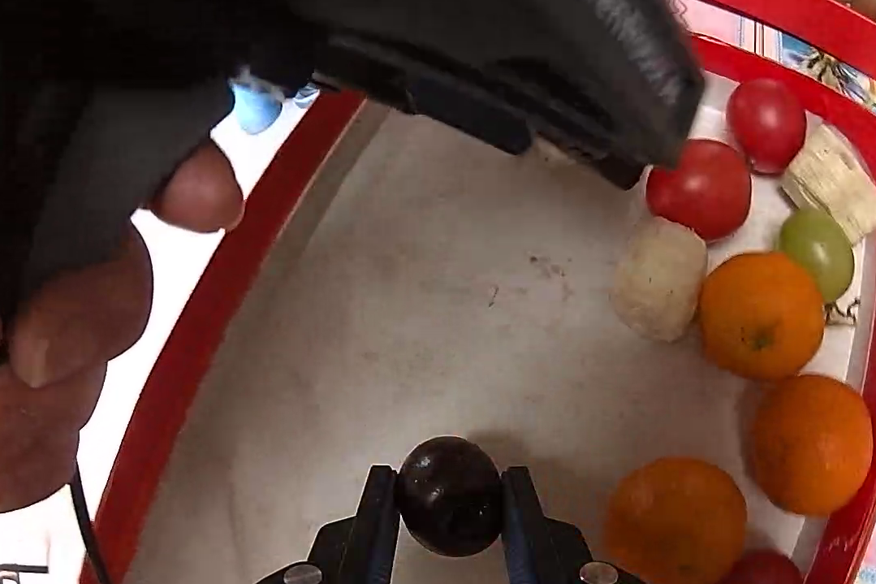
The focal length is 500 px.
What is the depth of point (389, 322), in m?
0.161
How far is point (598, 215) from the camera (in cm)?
15.2
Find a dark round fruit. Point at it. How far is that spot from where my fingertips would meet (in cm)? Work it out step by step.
Where the fingertips would meet: at (449, 490), depth ≈ 12.9 cm
Dark round fruit: at (450, 507), depth ≈ 10.9 cm
Forward = object depth − fingertip depth = 10.9 − 12.9 = -2.0 cm
Right of the fingertips ≈ 0.0 cm
Down from the fingertips ≈ -0.2 cm
Straight-line distance = √(forward² + right² + down²) = √((-2.0)² + 0.0² + (-0.2)²) = 2.0 cm
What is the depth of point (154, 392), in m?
0.147
